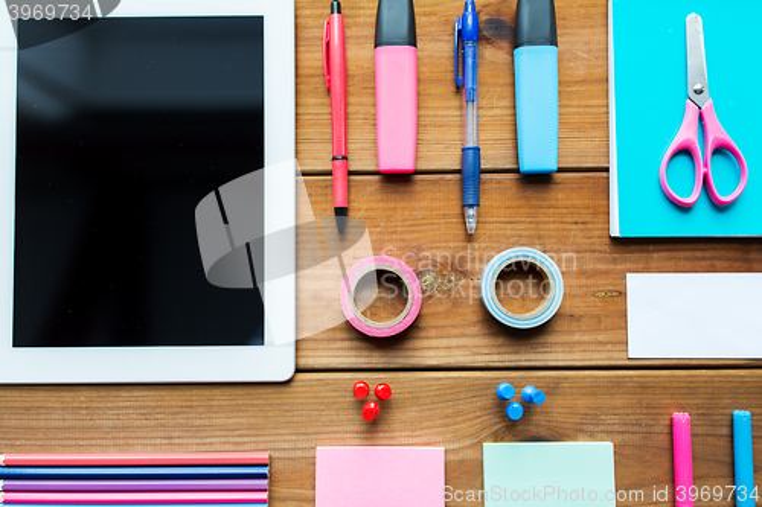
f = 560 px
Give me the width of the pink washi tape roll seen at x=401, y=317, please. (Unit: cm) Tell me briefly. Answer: Roughly 4.7 cm.
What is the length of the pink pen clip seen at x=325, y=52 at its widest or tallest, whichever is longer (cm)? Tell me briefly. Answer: around 4.1 cm
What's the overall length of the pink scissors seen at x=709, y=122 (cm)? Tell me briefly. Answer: Approximately 11.2 cm.
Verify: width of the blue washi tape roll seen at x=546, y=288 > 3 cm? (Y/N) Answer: Y
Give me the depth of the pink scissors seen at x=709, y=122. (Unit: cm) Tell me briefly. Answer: Estimated at 33.3 cm.
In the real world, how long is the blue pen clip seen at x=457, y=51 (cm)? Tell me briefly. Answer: 4.2 cm.
